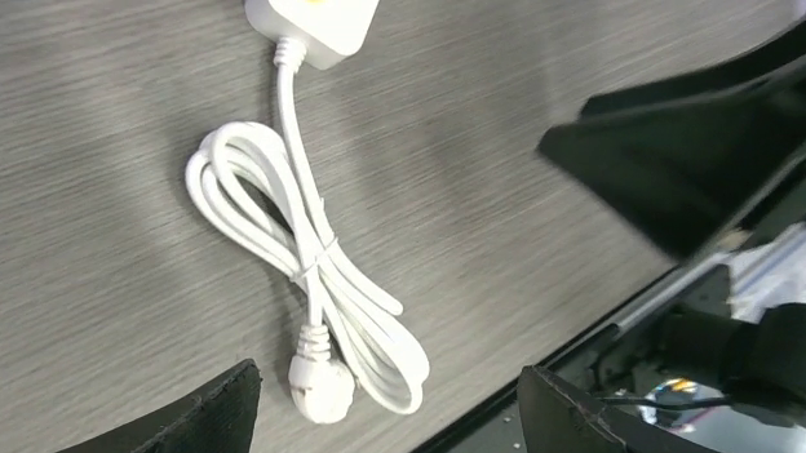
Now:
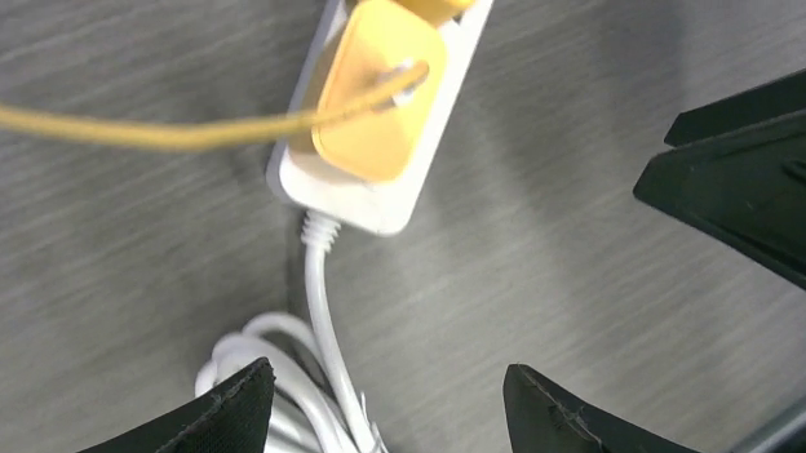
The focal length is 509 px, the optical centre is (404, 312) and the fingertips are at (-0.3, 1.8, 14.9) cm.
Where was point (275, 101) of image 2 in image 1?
out of view
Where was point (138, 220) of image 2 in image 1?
[138, 24]
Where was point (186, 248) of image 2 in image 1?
[177, 57]
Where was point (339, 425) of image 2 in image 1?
[305, 215]
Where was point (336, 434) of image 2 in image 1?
[303, 219]
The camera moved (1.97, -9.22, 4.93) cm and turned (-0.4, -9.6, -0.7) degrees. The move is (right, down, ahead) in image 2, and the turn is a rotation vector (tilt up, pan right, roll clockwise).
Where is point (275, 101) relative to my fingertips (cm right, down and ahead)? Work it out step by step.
Match in image 1: out of view, so can't triangulate
Depth ≈ 18.6 cm
Right of the camera = (x − centre x) × depth ÷ focal length = (275 − 404) × 18.6 ÷ 509 = -4.7 cm
Down from the camera = (y − centre y) × depth ÷ focal length = (101 − 312) × 18.6 ÷ 509 = -7.7 cm
Offset = (right, down, depth) − fingertips = (-4.7, -7.7, 18.6) − (-0.3, 1.8, 14.9) = (-4.4, -9.5, 3.7) cm
Between the fingers? no
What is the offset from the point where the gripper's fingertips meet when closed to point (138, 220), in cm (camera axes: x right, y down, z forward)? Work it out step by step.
Match in image 1: (138, 24)
Lens distortion: small
Corrected for the turn = (138, 24) rotated by (0.4, 9.6, 0.7) degrees = (241, 37)
Disparity in y = 37 − 220 = -183 px
Pixels from centre = 37 − 312 = -275 px
Depth = (focal length × move down − pixels from centre × move ahead) ÷ disparity = (509 × (-9.22) − (-275) × 4.93) ÷ (-183) = (-4692.98 − (-1355.75)) ÷ (-183) = -3337.23 ÷ (-183) = 18.2 cm
Right of the camera = (x − centre x) × depth ÷ focal length = (138 − 404) × 18.2 ÷ 509 = -9.5 cm
Down from the camera = (y − centre y) × depth ÷ focal length = (220 − 312) × 18.2 ÷ 509 = -3.3 cm
Offset = (right, down, depth) − fingertips = (-9.5, -3.3, 18.2) − (-0.3, 1.8, 14.9) = (-9.2, -5.1, 3.3) cm
Between the fingers? no
